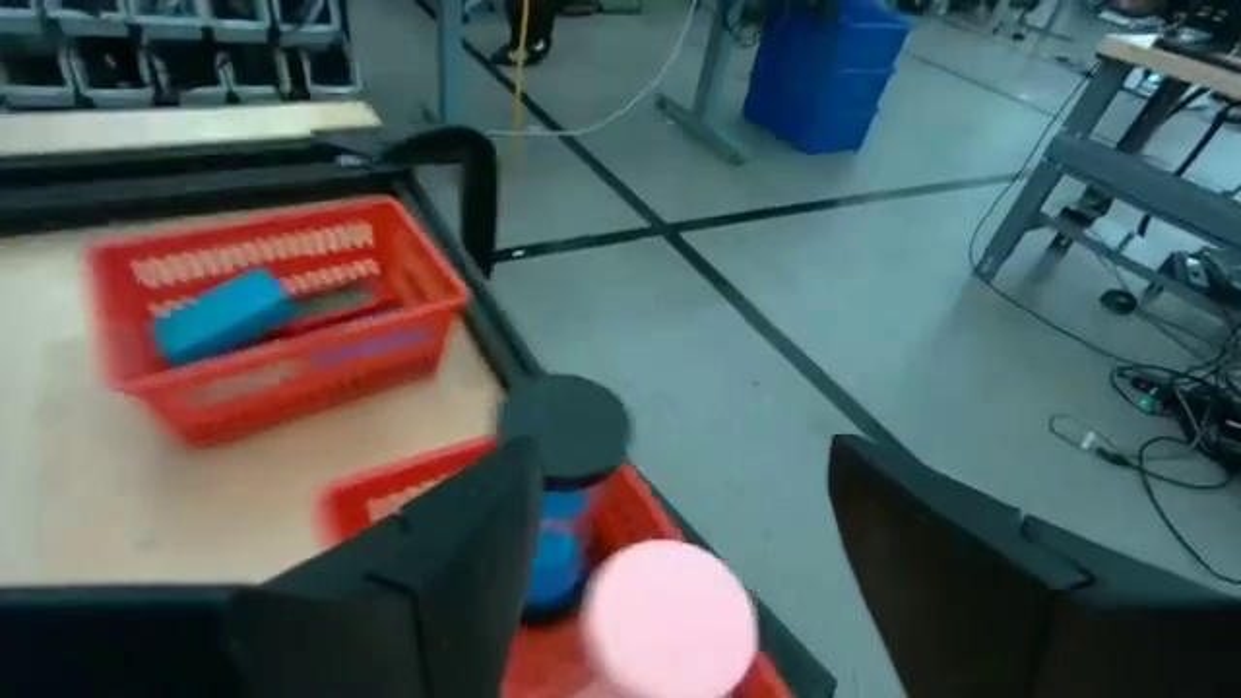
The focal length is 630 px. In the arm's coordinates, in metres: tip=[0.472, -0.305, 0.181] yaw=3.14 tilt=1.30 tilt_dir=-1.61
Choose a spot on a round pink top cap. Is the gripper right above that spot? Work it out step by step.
Round pink top cap: pixel (669, 621)
Spot straight below the gripper: (628, 652)
Offset right in the image ≈ 0.010 m
Offset up in the image ≈ 0.008 m
Image right, in the arm's axes = (cos(yaw), sin(yaw)) = (cos(3.14), sin(3.14)) = (-1.000, 0.002)
Image up, in the arm's axes = (-sin(yaw), cos(yaw)) = (-0.002, -1.000)
Move = offset right × image right + offset up × image up = 0.010 × (-1.000, 0.002) + 0.008 × (-0.002, -1.000) = (-0.010, -0.008) m
Target = tip + move = (0.472, -0.305) + (-0.010, -0.008) = (0.462, -0.313) m
Distance to move = √((-0.010)² + (-0.008)²) = 0.013 m
Lined up (within 0.02 m)? 0.013 < 0.02, so yes
